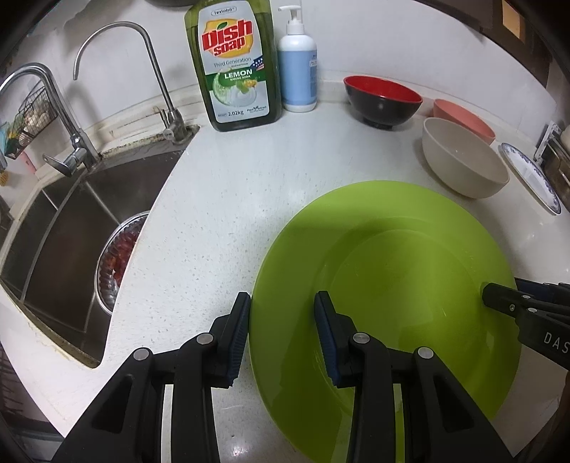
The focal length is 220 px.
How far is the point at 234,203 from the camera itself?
191 millimetres

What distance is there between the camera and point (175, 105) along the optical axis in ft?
1.039

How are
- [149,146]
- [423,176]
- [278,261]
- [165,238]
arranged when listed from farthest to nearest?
[149,146], [423,176], [165,238], [278,261]

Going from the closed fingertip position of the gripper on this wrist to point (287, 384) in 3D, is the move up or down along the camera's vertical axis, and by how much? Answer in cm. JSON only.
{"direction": "down", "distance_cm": 3.4}

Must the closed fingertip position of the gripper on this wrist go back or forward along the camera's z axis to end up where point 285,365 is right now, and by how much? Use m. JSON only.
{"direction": "back", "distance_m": 0.036}

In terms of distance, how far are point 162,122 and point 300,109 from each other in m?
0.270

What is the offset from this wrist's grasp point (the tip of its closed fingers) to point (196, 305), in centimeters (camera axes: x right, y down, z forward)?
(-6.0, 1.0, 1.0)

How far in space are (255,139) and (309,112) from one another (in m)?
0.109

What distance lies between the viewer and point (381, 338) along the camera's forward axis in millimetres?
113

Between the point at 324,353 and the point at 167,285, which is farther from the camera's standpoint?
the point at 167,285

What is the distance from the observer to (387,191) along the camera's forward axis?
0.149 metres

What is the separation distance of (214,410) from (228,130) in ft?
1.023

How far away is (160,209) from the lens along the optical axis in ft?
0.647

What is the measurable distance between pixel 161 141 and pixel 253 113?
184 millimetres

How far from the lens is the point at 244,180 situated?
20.8cm

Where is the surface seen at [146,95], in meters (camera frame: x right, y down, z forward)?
(-0.266, -0.287, 0.293)

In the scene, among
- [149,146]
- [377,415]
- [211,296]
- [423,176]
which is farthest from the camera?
[149,146]

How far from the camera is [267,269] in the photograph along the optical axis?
0.390 feet

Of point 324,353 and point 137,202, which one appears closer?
point 324,353

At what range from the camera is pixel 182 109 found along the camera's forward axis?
0.323 metres

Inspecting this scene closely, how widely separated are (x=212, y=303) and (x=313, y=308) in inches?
2.77

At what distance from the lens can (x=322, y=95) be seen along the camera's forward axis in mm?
302

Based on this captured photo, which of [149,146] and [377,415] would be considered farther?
[149,146]

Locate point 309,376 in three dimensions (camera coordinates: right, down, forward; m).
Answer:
(0.014, 0.068, 0.095)

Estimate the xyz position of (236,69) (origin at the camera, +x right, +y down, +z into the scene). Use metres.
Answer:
(-0.054, -0.203, 0.193)

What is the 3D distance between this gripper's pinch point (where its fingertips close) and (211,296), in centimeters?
5.1

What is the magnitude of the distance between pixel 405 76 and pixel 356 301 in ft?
1.268
